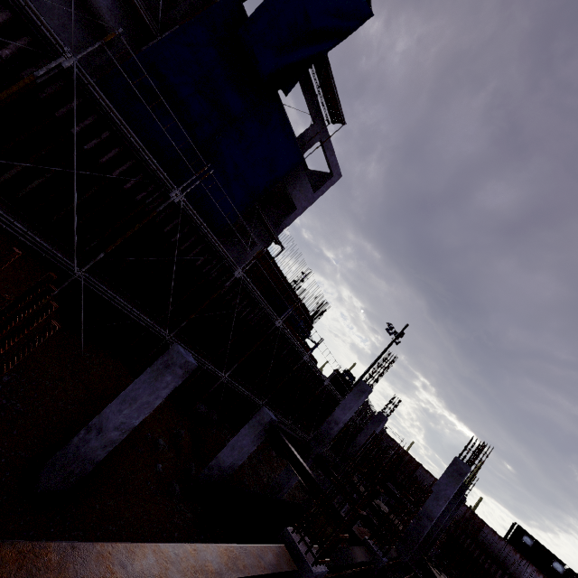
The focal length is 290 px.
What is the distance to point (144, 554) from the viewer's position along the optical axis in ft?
7.06

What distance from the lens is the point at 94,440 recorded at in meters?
6.69

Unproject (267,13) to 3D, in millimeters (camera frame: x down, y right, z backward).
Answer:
(-12437, -960, -13070)

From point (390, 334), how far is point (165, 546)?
3207cm

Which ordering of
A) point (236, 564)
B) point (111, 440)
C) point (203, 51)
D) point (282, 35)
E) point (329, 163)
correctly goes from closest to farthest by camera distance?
point (236, 564)
point (111, 440)
point (203, 51)
point (282, 35)
point (329, 163)

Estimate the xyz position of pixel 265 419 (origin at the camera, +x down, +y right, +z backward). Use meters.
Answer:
(4.82, -0.85, -10.67)

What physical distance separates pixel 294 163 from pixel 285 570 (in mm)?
17757

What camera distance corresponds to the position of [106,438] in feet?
22.5

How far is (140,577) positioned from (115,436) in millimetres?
6125

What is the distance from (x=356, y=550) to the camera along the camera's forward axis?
6547mm

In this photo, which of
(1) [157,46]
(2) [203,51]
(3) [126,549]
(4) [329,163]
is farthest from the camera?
(4) [329,163]

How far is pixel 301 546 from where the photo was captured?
158 inches

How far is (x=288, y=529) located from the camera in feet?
13.5

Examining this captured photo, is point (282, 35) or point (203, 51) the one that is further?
point (282, 35)

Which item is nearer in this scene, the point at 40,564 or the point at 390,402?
the point at 40,564

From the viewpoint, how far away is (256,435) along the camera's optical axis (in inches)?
413

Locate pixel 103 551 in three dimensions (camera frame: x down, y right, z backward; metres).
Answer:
(1.75, -1.24, -1.93)

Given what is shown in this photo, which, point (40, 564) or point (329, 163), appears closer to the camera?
point (40, 564)

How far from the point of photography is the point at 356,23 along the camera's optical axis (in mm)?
15898

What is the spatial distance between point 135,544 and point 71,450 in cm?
635

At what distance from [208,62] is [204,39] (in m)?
0.80

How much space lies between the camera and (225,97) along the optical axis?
45.2 feet

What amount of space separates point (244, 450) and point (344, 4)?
71.5 feet
